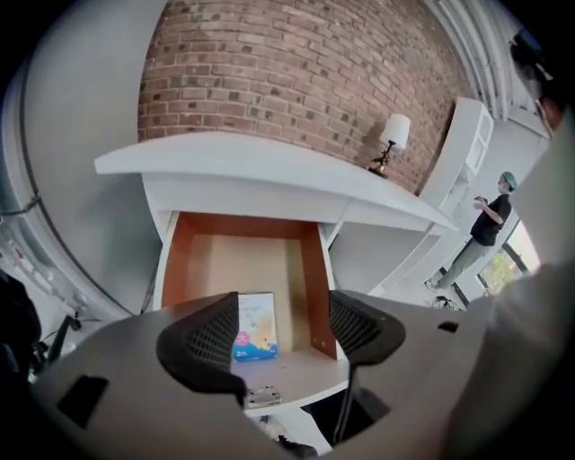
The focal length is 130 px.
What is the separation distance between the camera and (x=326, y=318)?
9.09 inches

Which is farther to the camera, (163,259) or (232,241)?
(232,241)

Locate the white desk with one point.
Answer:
(269, 171)

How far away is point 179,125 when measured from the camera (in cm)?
41.5

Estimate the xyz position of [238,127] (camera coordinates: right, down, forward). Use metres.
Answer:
(-0.216, -0.456, 0.504)

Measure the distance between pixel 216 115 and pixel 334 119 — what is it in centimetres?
56.8

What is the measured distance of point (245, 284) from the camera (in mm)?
309

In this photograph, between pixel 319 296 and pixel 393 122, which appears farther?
pixel 393 122

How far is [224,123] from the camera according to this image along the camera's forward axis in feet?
1.56

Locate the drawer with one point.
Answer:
(317, 288)

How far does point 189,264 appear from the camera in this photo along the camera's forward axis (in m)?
0.29

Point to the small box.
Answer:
[255, 326]

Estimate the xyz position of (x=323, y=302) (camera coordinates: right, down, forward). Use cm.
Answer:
(7.5, 15.1, 25.1)

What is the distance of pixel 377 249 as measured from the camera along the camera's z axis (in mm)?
653

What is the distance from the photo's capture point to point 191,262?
298mm

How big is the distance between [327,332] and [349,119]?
0.91 m

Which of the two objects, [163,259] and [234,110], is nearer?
[163,259]

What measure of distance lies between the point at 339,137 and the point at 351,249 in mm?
679

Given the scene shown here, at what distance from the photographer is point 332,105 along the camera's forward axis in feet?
1.70

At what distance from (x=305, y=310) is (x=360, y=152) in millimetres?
893
